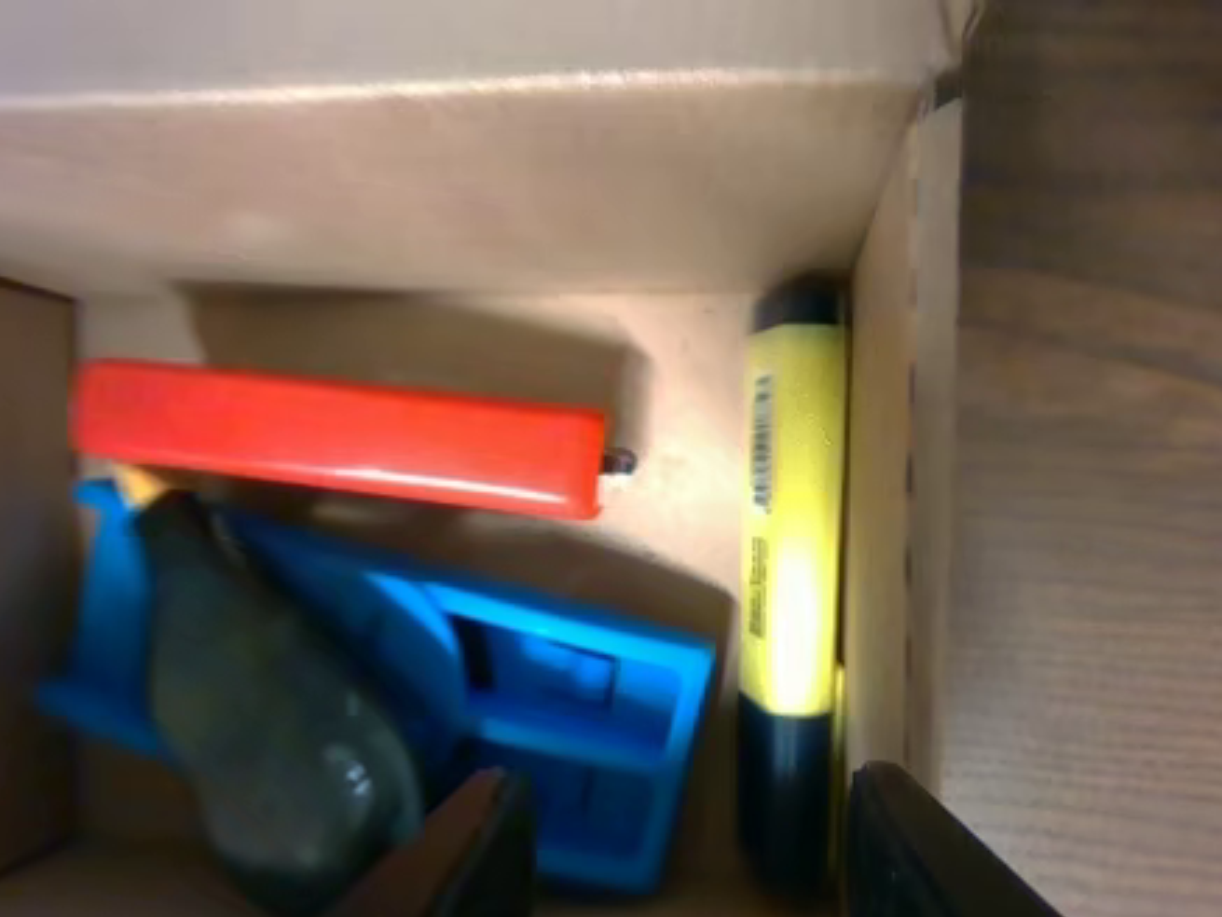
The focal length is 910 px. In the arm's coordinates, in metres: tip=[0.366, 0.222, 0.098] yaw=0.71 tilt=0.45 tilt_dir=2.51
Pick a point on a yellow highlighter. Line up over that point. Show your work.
Yellow highlighter: at (789, 689)
Where the gripper would land: (737, 673)
Error right in the image ≈ 0.011 m
Error up in the image ≈ -0.001 m
Image right, in the arm's axes = (cos(yaw), sin(yaw)) = (cos(0.71), sin(0.71)) = (0.758, 0.652)
Image up, in the arm's axes = (-sin(yaw), cos(yaw)) = (-0.652, 0.758)
Move = error right · image right + error up · image up = 0.011 · (0.758, 0.652) + (-0.001) · (-0.652, 0.758) = (0.009, 0.006) m
Goal = tip + move = (0.366, 0.222) + (0.009, 0.006) = (0.375, 0.228) m
Distance to move = √(0.009² + 0.006²) = 0.011 m
Already lined up (within 0.02 m)? 0.011 < 0.02, so yes
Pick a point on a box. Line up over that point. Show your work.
Box: at (485, 197)
Where the gripper would land: (737, 673)
Error right in the image ≈ -0.037 m
Error up in the image ≈ 0.083 m
Image right, in the arm's axes = (cos(yaw), sin(yaw)) = (cos(0.71), sin(0.71)) = (0.758, 0.652)
Image up, in the arm's axes = (-sin(yaw), cos(yaw)) = (-0.652, 0.758)
Move = error right · image right + error up · image up = -0.037 · (0.758, 0.652) + 0.083 · (-0.652, 0.758) = (-0.082, 0.039) m
Goal = tip + move = (0.366, 0.222) + (-0.082, 0.039) = (0.284, 0.261) m
Distance to move = √((-0.082)² + 0.039²) = 0.091 m
Already lined up (within 0.02 m)? 0.091 ≥ 0.02, so no
